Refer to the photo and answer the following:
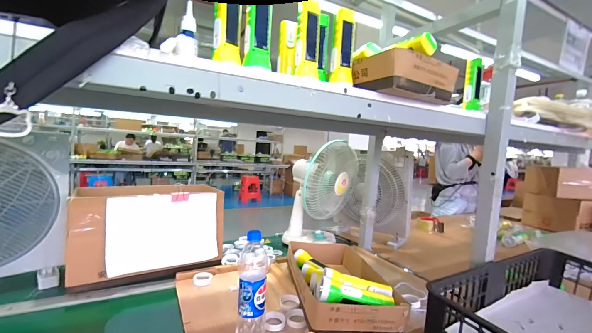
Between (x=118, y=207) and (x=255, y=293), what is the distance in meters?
0.468

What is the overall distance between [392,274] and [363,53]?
780 mm

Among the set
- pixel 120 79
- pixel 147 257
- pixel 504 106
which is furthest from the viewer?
pixel 147 257

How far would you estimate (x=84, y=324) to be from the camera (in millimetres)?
738

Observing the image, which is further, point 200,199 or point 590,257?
point 590,257

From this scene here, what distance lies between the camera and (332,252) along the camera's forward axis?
3.362 feet

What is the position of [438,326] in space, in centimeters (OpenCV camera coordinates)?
(29.2, 32.9, 56.7)

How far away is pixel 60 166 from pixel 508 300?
4.347 ft

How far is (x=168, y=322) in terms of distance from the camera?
0.803 m

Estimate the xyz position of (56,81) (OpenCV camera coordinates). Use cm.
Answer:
(-27.8, -9.8, 32.2)

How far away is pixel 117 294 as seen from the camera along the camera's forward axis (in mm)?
754

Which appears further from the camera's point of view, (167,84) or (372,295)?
(372,295)

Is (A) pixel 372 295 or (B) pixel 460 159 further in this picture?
(B) pixel 460 159

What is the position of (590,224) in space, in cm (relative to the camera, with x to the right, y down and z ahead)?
(181.4, 35.9, 170.8)

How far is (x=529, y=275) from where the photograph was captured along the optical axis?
0.864 meters

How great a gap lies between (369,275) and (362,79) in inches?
22.13

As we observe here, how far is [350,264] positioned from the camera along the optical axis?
949 mm

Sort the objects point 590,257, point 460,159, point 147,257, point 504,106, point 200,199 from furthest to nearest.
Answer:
1. point 460,159
2. point 590,257
3. point 200,199
4. point 147,257
5. point 504,106

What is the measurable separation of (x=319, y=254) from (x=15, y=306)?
84.8cm

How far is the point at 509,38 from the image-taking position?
715 mm

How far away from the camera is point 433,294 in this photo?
57.1 cm

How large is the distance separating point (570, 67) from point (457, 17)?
1259mm

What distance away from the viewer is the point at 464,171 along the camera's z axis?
2033 millimetres
